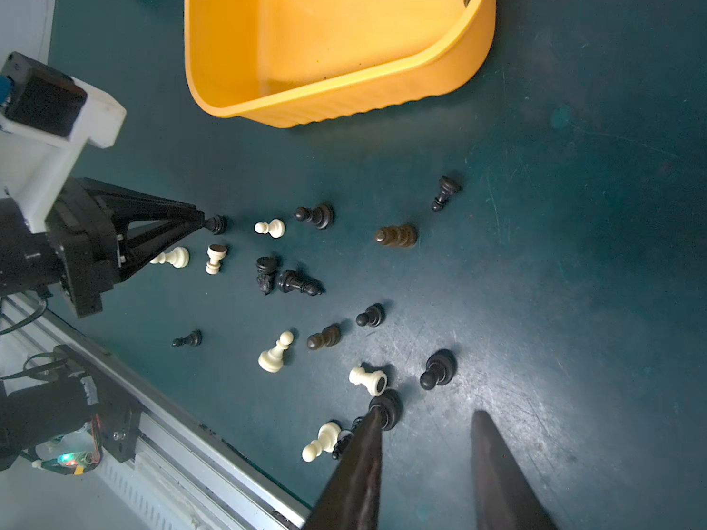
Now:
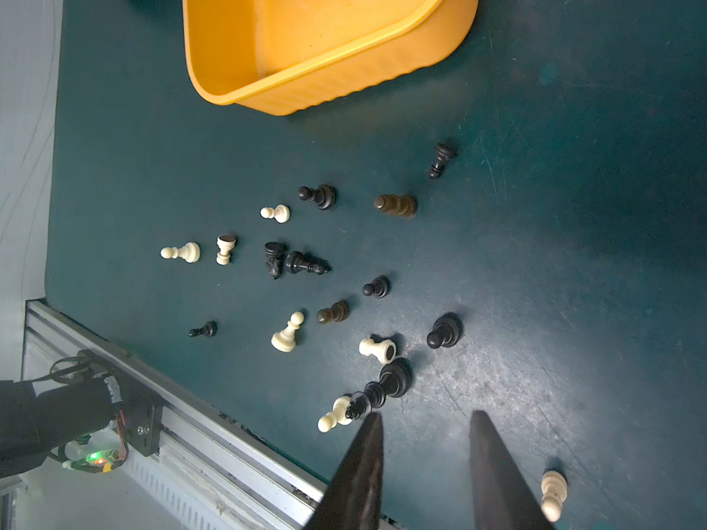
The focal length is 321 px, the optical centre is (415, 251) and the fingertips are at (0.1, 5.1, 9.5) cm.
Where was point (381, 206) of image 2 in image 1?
[381, 239]
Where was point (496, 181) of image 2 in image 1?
[500, 221]
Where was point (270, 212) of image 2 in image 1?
[265, 227]
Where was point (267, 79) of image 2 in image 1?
[270, 96]
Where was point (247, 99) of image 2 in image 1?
[248, 113]
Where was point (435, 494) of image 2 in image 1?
out of view
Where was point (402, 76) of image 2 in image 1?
[410, 102]
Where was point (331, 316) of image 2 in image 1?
[322, 342]
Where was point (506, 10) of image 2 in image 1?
[522, 46]
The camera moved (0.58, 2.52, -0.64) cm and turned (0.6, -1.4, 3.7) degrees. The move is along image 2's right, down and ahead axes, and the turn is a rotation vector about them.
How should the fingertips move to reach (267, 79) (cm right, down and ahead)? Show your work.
Match in image 1: (270, 96)
Lens distortion: small
Without the rotation = (270, 96) rotated by (-0.6, 1.4, -3.7) degrees = (271, 111)
Shift in y = 111 - 79 = 32 px
Pixels from centre = 111 - 251 = -140 px
Depth = (focal length * move down - pixels from centre * move ahead) / shift = (321 * 2.52 - (-140) * (-0.64)) / 32 = (808.92 - 89.6) / 32 = 719.32 / 32 = 22.5 cm
Right of the camera ≈ -10.5 cm
Down from the camera ≈ -11.3 cm
From the fingertips = (right, down, depth) - fingertips = (-10.5, -11.3, 22.5) - (0.1, 5.1, 9.5) = (-10.6, -16.4, 13.0) cm
Between the fingers? no
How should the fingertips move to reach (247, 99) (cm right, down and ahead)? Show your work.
Match in image 1: (248, 113)
Lens distortion: small
Without the rotation = (248, 113) rotated by (-0.6, 1.4, -3.7) degrees = (250, 129)
Shift in y = 129 - 99 = 30 px
Pixels from centre = 129 - 251 = -122 px
Depth = (focal length * move down - pixels from centre * move ahead) / shift = (321 * 2.52 - (-122) * (-0.64)) / 30 = (808.92 - 78.08) / 30 = 730.84 / 30 = 24.4 cm
Right of the camera ≈ -12.8 cm
Down from the camera ≈ -10.8 cm
From the fingertips = (right, down, depth) - fingertips = (-12.8, -10.8, 24.4) - (0.1, 5.1, 9.5) = (-12.9, -15.9, 14.9) cm
Between the fingers? no
